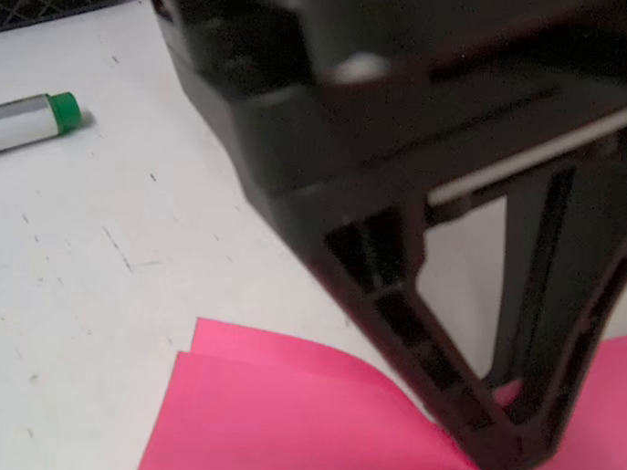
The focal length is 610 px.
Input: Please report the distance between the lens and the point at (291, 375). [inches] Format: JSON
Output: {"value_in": 5.2}
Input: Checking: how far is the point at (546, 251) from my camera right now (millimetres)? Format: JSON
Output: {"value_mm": 99}
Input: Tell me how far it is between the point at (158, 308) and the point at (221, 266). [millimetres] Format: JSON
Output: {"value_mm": 19}
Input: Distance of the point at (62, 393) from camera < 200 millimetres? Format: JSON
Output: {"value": true}
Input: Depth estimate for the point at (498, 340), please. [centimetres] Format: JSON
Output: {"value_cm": 10.9}
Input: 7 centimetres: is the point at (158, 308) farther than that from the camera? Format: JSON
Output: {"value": true}
